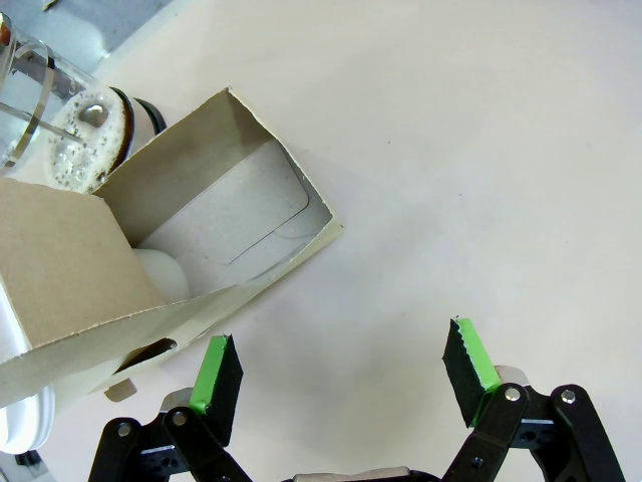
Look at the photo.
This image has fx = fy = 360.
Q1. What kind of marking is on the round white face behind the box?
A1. Dark speckles

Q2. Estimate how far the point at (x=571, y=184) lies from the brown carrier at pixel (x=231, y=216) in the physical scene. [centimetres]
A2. 24.8 cm.

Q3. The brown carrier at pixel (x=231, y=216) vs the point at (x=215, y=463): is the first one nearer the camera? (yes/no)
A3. No.

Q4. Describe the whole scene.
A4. A pale tabletop is mostly empty on the right, while an open cardboard box with a rounded white object inside sits on the left. Behind the box is a clear glass container and something round with a white, speckled face. Two black gripper fingers with green strips reach in from the bottom.

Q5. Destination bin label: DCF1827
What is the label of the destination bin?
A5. The destination bin's label is DCF1827.

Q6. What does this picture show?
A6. An open cardboard box lies on a pale surface beside some glassware, with a gripper's two black and green fingers at the bottom edge.

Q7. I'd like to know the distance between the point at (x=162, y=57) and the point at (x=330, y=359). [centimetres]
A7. 28.9 cm.

